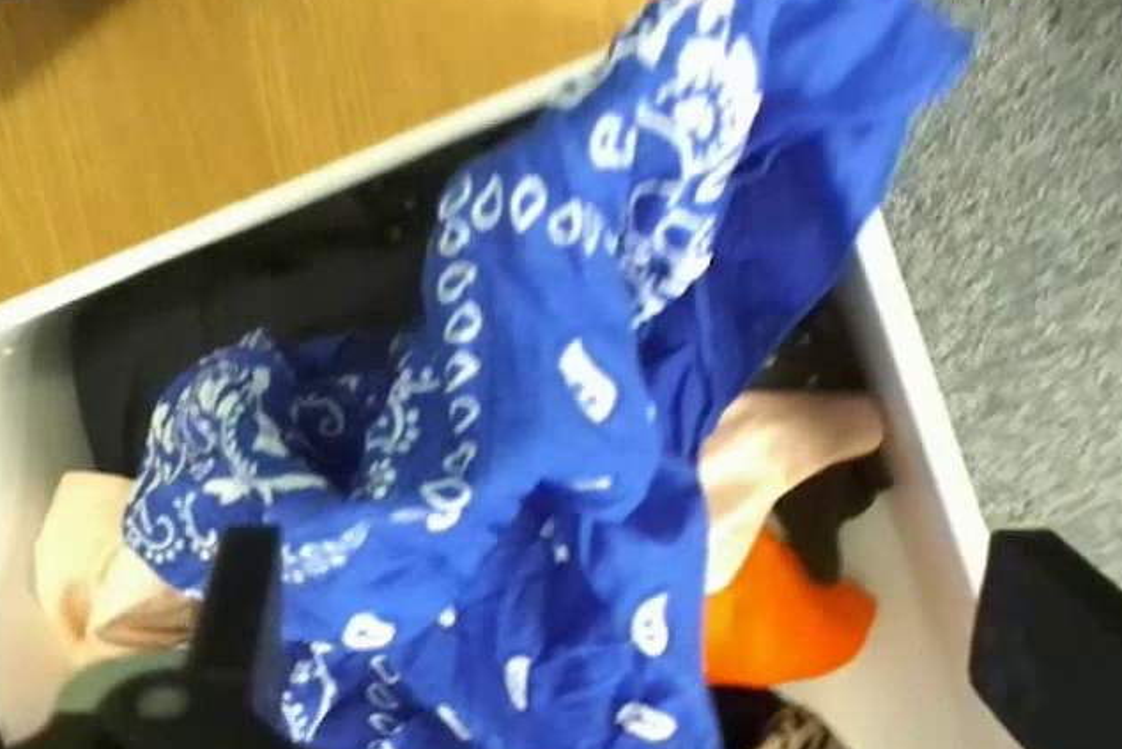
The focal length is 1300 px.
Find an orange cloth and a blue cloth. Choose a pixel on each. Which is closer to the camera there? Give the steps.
Orange cloth: at (788, 627), depth ~ 47.4 cm
Blue cloth: at (459, 454), depth ~ 27.0 cm
Depths: 27.0 < 47.4
Closer to the camera: blue cloth
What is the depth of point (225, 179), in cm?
50.7
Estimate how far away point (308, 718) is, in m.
0.369
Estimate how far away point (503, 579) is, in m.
0.360
